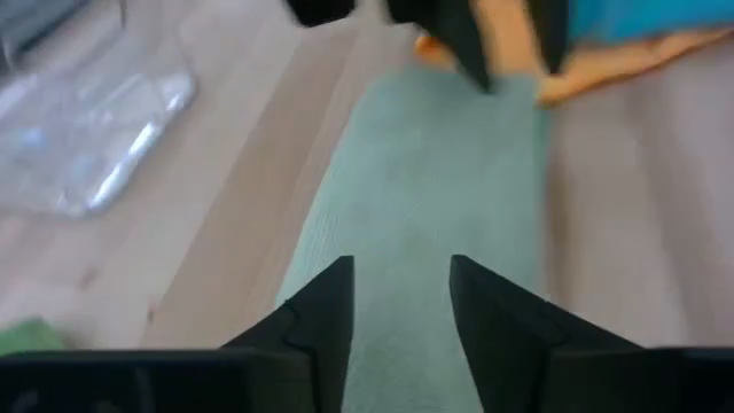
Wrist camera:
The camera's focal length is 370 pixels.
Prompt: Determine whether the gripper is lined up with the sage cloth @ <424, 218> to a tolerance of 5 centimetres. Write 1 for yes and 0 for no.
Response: 1

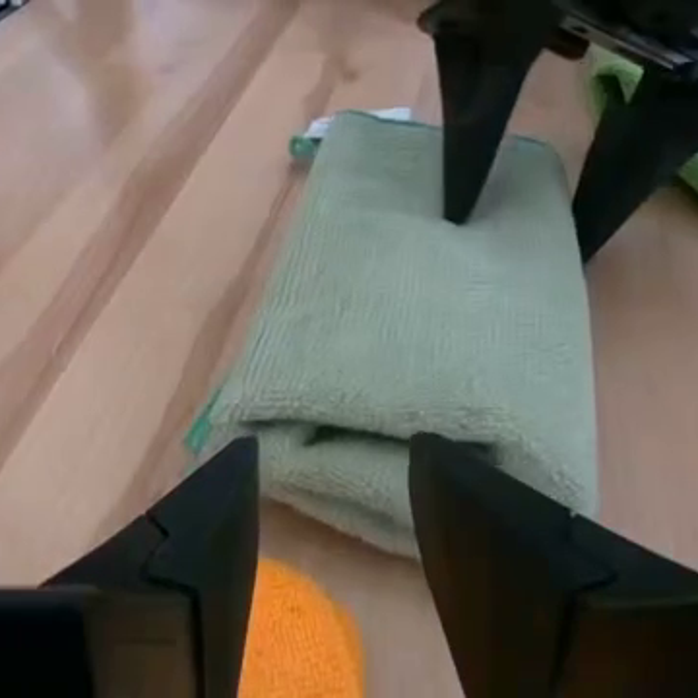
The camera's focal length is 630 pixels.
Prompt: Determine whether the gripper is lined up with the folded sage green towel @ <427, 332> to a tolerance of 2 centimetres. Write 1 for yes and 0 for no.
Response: 0

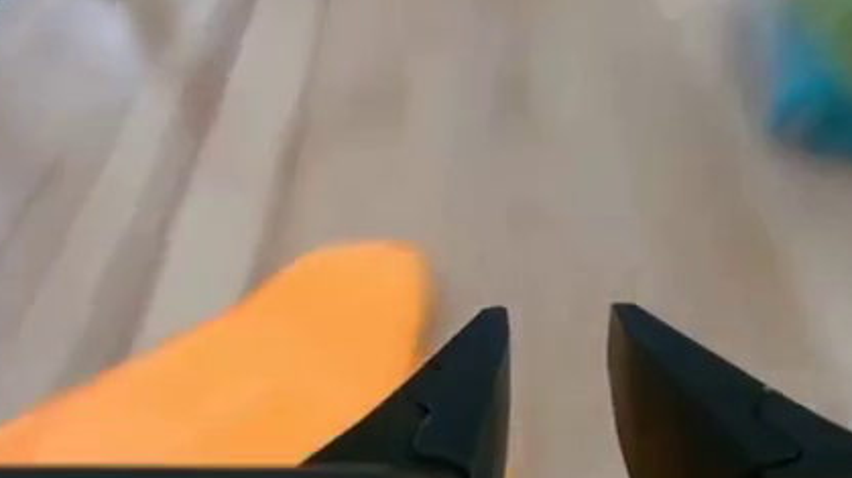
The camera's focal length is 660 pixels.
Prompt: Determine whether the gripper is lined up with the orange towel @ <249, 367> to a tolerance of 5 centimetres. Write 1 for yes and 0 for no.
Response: 0

